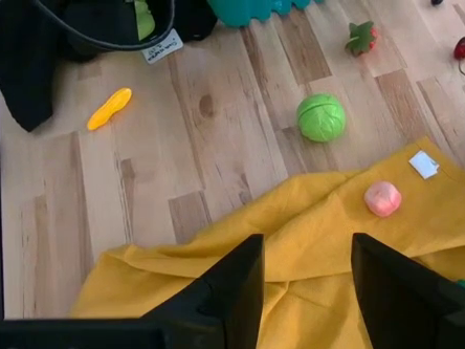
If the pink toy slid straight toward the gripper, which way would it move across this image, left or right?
left
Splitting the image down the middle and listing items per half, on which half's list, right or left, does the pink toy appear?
right
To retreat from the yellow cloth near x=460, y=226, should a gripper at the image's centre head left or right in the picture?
left
